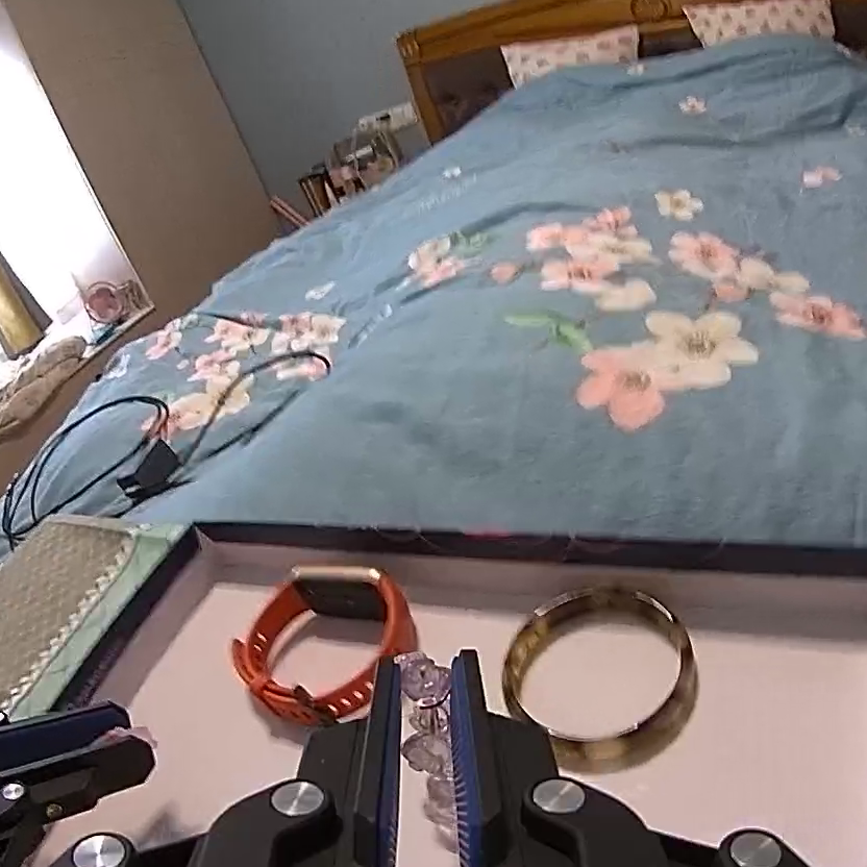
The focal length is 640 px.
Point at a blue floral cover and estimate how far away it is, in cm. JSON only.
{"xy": [761, 289], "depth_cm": 48.0}
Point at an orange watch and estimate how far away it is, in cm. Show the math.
Location: (355, 595)
Edge pixels: (268, 709), (384, 574)
Apparent span = sqrt((384 - 268)**2 + (709 - 574)**2) = 178 px
Real span ~ 6.5 cm
Distance = focal length * real span / apparent span = 640 * 6.5 / 178 = 23.4 cm
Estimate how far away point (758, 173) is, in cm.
73.9
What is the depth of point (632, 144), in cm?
90.8
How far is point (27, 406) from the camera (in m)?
1.842
